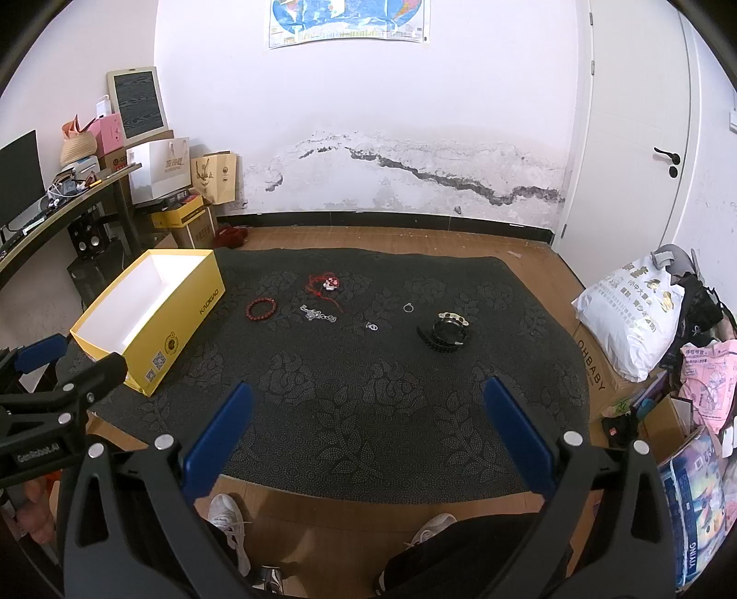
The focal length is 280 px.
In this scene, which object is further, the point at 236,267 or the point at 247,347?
the point at 236,267

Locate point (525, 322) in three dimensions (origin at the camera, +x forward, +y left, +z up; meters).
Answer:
(0.515, -0.318, -0.043)

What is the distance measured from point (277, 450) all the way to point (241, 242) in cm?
165.1

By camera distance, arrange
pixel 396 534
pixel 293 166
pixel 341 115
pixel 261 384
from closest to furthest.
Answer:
pixel 261 384 → pixel 396 534 → pixel 341 115 → pixel 293 166

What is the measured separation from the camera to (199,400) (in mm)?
370

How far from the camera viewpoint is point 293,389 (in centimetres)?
40.3

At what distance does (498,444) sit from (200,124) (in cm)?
222.8

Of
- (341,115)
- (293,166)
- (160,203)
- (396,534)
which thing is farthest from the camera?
(293,166)

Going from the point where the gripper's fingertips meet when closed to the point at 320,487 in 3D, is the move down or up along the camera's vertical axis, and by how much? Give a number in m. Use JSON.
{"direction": "down", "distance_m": 0.193}

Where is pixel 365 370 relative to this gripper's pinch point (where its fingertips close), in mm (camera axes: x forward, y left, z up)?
(304, 10, -72)

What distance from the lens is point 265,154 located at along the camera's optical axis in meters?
1.57

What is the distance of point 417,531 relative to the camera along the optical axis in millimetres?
541

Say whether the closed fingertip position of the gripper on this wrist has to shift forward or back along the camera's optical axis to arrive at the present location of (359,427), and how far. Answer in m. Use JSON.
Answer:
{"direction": "forward", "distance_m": 0.227}

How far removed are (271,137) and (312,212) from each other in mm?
597

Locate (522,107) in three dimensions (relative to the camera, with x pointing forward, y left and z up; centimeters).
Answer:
(125.3, -94.9, 121.3)

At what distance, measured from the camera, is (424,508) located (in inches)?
23.34

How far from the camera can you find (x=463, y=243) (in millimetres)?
1707

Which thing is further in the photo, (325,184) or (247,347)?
(325,184)

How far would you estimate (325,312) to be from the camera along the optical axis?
1.755 ft

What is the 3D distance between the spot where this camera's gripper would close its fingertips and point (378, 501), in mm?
252

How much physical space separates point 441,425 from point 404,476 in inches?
3.54

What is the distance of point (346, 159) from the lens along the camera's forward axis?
62.70 inches

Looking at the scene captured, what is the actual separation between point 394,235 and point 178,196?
4.506ft

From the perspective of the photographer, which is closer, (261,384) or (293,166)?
(261,384)

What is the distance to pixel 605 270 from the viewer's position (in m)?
1.18

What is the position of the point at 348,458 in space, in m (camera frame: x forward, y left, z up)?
(0.321, 0.029, -0.202)

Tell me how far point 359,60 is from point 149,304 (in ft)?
5.35
